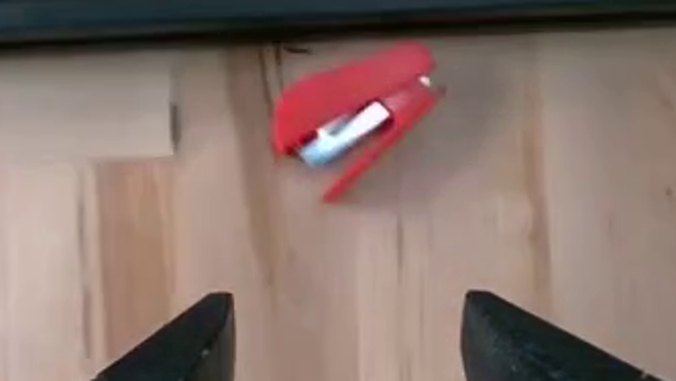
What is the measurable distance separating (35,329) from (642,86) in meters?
0.162

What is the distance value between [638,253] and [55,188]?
0.475 feet

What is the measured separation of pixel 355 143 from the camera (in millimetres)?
151

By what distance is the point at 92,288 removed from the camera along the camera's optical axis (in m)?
0.156

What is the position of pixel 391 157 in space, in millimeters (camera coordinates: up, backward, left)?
(8, -163, -13)

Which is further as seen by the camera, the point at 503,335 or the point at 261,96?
the point at 261,96

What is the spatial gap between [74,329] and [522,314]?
11.0 cm

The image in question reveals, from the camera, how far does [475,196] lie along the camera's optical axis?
0.164 metres

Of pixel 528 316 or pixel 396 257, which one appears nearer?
pixel 528 316

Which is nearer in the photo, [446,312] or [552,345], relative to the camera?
[552,345]

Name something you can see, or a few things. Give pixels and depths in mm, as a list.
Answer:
- small red stapler (357, 113): 149 mm

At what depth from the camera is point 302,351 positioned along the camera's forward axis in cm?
16.0

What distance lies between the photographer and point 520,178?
0.543ft

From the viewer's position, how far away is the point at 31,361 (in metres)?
0.155

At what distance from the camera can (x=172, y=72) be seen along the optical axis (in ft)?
0.528

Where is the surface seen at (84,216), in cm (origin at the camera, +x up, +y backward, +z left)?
(-0.7, -15.7, 6.2)

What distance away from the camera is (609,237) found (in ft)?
0.548

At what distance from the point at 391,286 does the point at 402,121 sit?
41 millimetres
